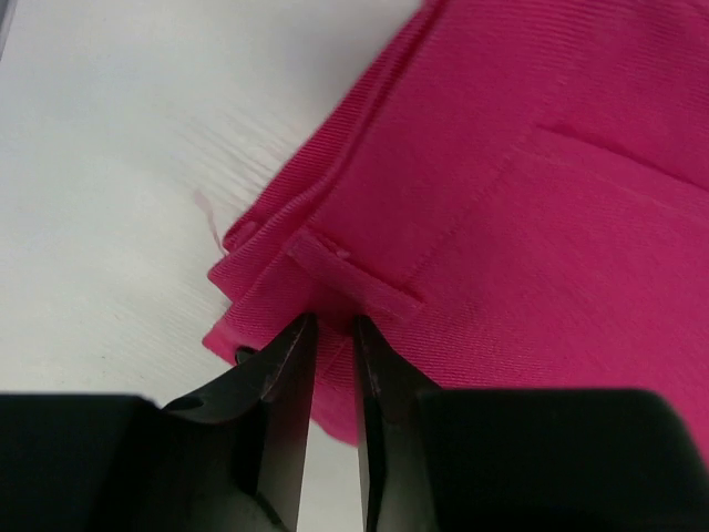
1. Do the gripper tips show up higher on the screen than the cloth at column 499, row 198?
No.
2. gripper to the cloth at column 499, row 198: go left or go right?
For the cloth, it's right.
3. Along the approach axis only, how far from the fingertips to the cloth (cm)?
Something like 3.9 centimetres.
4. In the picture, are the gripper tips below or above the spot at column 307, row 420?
The gripper tips appear above the spot at column 307, row 420 in the picture.
